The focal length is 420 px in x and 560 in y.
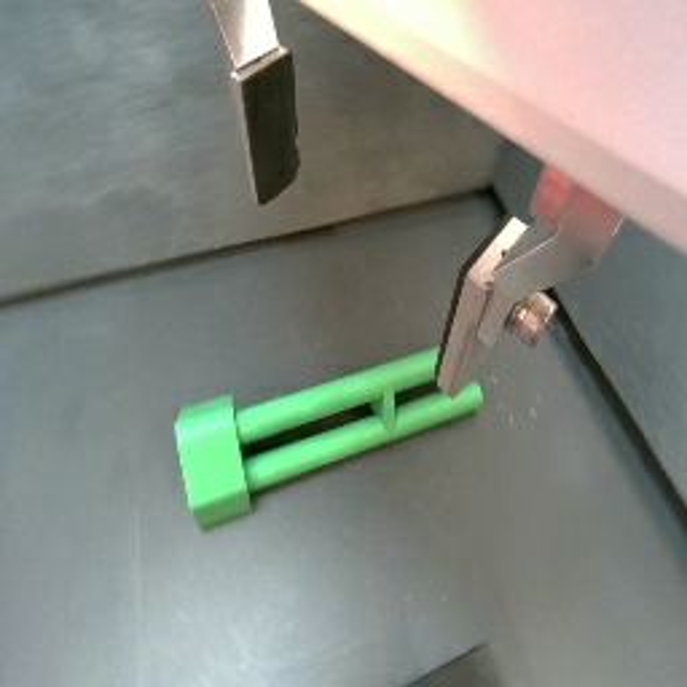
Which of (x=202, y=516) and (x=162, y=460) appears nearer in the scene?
(x=202, y=516)

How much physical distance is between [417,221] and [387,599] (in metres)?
0.190

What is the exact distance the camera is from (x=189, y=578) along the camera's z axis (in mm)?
187

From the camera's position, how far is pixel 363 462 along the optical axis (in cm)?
21.3

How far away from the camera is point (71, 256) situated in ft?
0.843

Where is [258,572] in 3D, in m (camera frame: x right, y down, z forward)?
(-0.035, 0.078, 0.188)

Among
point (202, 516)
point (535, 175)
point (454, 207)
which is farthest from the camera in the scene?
point (454, 207)

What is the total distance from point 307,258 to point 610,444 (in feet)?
0.633

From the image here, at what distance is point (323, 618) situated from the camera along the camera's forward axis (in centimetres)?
18.0

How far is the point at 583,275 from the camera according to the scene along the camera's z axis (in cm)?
24.4

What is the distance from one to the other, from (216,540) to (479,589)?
12.1 centimetres

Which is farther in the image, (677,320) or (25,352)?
(25,352)

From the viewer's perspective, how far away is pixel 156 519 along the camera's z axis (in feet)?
0.654

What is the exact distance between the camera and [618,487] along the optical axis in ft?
0.681

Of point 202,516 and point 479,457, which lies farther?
point 479,457

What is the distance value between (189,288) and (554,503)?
22.7 centimetres

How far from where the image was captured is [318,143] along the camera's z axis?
0.274 metres

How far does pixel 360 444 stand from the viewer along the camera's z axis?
0.206 metres

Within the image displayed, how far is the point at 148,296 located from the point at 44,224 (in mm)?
68

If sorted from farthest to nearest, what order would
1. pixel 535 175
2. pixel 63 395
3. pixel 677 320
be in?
pixel 535 175
pixel 63 395
pixel 677 320

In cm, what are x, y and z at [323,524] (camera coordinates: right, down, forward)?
(-0.6, 6.5, 19.9)

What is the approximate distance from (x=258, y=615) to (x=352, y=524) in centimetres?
5.1

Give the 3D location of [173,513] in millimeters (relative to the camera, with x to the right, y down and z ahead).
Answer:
(-78, 62, 201)
